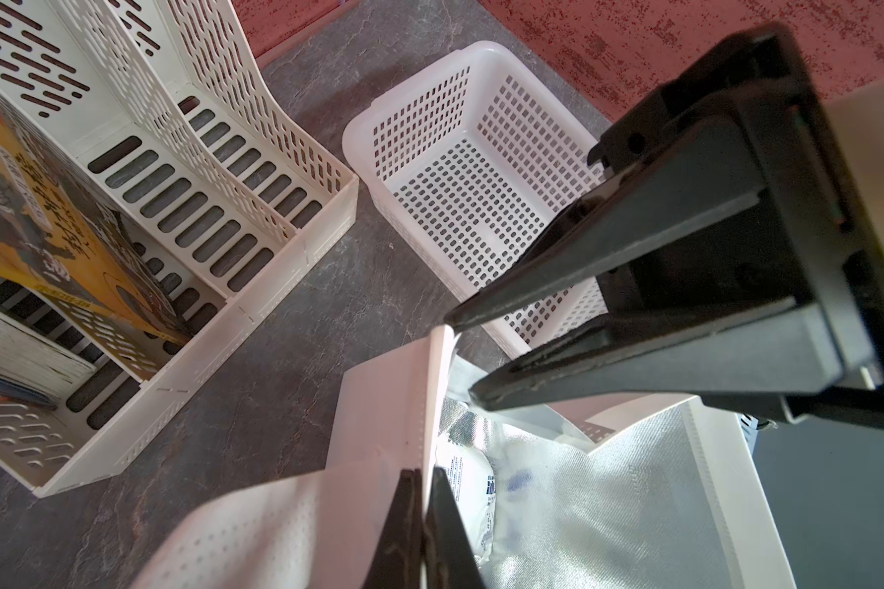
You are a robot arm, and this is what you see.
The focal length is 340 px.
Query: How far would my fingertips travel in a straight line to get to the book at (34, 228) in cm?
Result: 23.4 centimeters
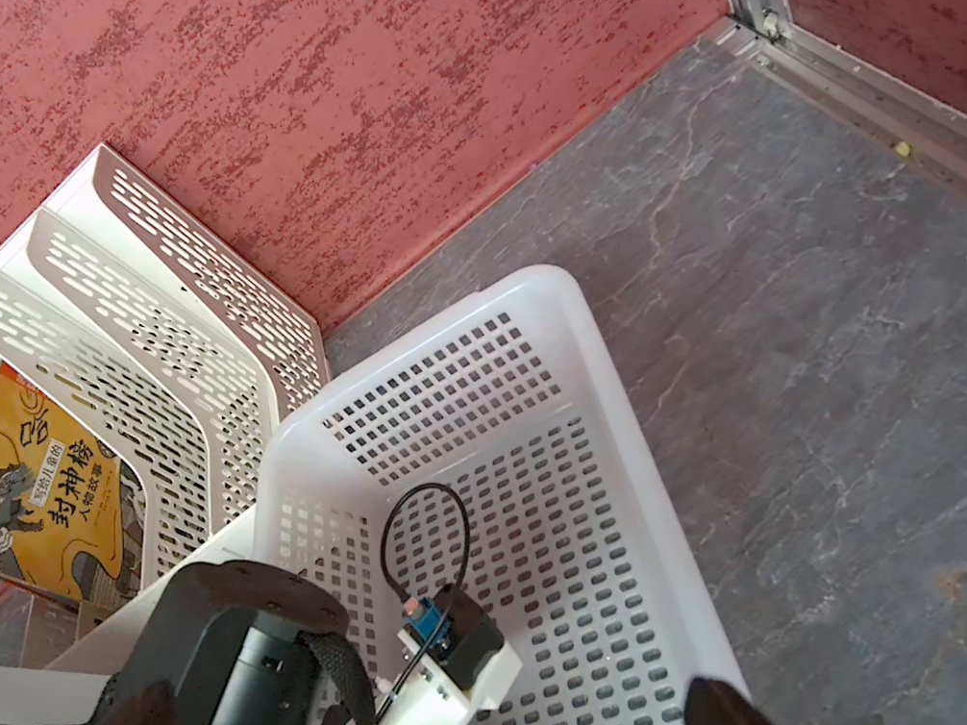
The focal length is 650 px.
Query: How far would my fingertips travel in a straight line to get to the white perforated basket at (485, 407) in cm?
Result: 39.0 centimeters
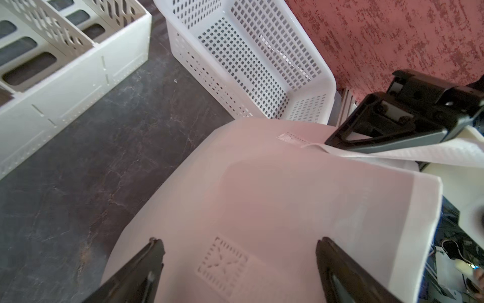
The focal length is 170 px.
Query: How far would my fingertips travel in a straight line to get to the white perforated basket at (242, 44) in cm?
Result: 42.5 centimeters
